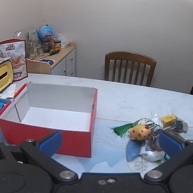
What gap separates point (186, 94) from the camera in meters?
0.722

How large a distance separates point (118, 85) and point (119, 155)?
1.402 ft

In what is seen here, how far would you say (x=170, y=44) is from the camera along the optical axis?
1200mm

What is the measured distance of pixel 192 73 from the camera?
129.9cm

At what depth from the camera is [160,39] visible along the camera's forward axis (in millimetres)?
1197

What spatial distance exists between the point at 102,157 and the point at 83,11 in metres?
1.216

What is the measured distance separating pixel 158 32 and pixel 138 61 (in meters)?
0.337

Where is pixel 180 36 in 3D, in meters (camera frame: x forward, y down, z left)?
(1.138, -0.570, -0.770)

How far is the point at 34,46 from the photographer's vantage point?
99.6cm

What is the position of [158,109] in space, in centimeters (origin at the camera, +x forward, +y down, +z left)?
(59.7, 5.7, -26.6)

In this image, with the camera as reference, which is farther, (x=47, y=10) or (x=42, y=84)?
(x=47, y=10)

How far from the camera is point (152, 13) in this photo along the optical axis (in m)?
1.085

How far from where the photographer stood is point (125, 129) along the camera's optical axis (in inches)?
19.16

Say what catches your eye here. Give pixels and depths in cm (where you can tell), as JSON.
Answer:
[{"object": "white marbled desk", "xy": [134, 99], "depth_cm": 66.1}, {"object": "green tassel", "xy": [122, 128], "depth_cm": 48.7}, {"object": "red box", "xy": [49, 131]}, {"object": "yellow packet", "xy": [167, 119], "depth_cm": 49.2}, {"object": "spotted yellow toy", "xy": [140, 132], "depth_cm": 40.7}]

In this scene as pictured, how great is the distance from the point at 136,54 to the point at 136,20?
319 mm

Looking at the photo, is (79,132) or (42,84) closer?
(79,132)

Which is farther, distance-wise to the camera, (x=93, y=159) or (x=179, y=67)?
(x=179, y=67)

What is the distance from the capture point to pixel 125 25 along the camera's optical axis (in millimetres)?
1185
